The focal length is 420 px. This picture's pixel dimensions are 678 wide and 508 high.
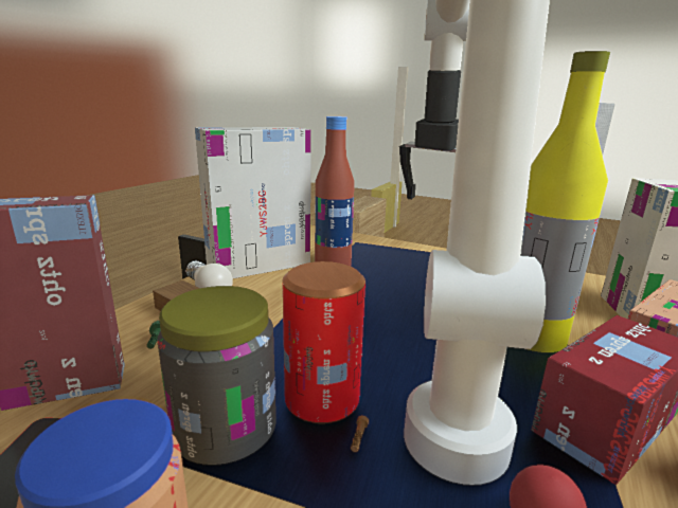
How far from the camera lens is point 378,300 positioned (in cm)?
56.6

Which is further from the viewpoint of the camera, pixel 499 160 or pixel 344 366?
pixel 344 366

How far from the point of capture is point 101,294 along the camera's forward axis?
0.347 meters

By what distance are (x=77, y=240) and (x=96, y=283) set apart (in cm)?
3.8

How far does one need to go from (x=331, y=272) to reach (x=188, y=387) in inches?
5.25

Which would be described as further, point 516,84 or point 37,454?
point 516,84

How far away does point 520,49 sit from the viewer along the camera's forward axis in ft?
0.798

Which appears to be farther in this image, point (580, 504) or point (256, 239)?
point (256, 239)

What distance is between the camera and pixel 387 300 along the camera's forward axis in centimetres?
56.6

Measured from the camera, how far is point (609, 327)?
14.42 inches

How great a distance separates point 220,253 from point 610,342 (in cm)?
47.4

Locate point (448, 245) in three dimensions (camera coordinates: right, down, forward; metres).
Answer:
(0.074, -0.006, 0.282)

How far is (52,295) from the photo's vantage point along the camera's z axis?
334 millimetres

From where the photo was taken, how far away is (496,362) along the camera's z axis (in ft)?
0.914

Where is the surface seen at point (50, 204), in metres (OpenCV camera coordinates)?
(-0.221, -0.038, 0.319)

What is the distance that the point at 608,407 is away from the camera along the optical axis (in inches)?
11.43

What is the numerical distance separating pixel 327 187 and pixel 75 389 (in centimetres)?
39.3
